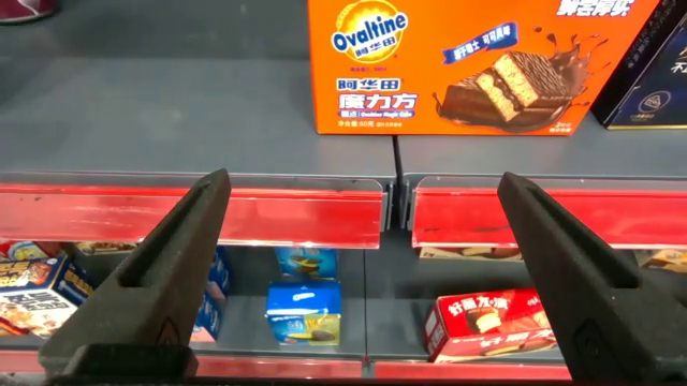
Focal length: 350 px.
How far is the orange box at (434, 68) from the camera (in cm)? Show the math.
Real size ~ 17.1 cm
Edge pixels: (310, 68), (615, 68)
Size in the image = 615 - 310 = 305 px
Distance from the camera = focal length * real size / size in the image = 350 * 17.1 / 305 = 19.6 cm
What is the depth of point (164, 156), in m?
0.23
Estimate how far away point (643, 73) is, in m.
0.21
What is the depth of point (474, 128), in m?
0.23
